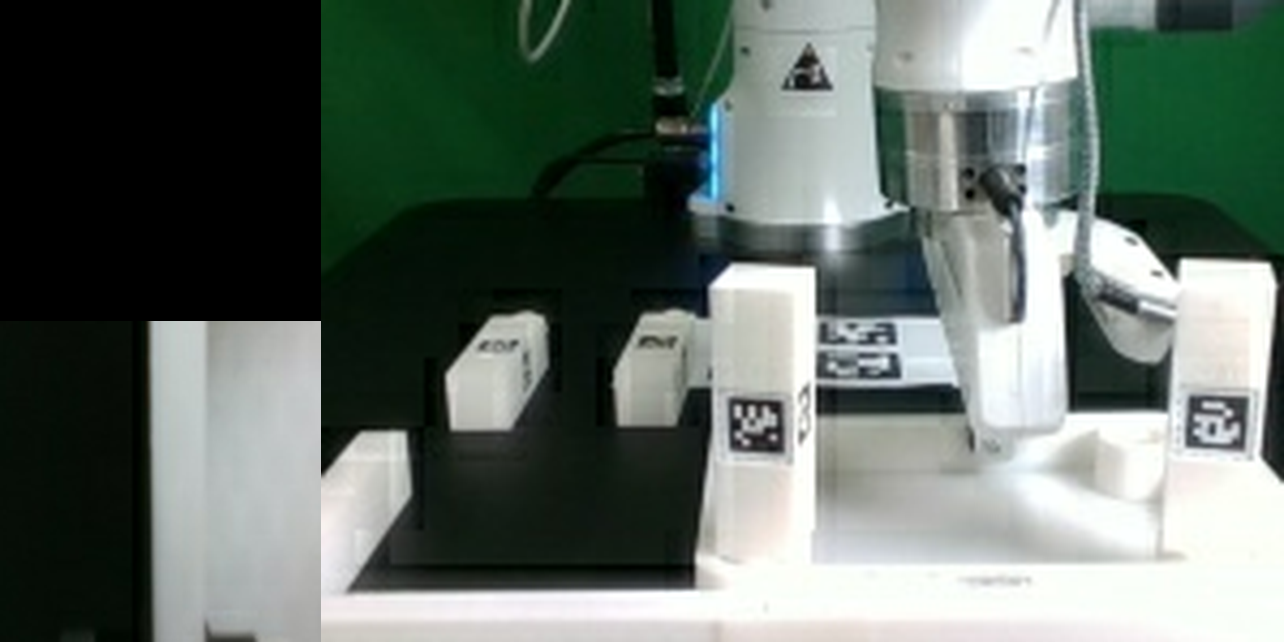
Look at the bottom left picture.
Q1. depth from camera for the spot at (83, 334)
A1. About 3.5 inches

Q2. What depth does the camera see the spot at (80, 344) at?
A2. About 3.5 inches

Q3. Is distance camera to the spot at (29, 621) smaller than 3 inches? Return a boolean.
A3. False

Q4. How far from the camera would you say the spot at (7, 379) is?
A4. About 3.6 inches

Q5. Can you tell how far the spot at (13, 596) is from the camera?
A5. About 3.9 inches

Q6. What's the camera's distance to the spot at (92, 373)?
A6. About 3.6 inches

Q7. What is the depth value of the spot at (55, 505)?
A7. About 3.8 inches

